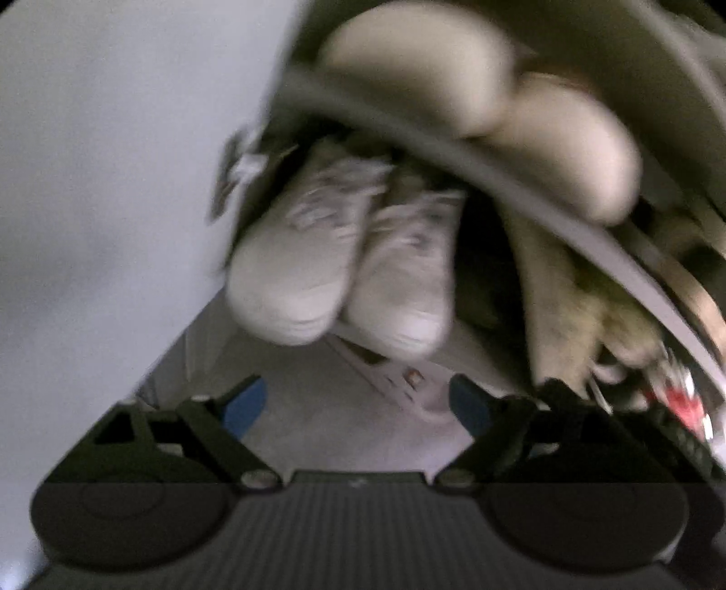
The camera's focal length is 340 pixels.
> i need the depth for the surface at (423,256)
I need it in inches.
That's 12.0 inches.
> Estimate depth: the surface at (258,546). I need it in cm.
Its depth is about 4.2 centimeters.
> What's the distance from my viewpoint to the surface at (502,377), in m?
I'd say 0.379 meters.
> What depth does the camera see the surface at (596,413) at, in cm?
Close to 8.0 centimeters.
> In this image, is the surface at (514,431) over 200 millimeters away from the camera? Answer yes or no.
no
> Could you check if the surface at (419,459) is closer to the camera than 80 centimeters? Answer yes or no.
yes
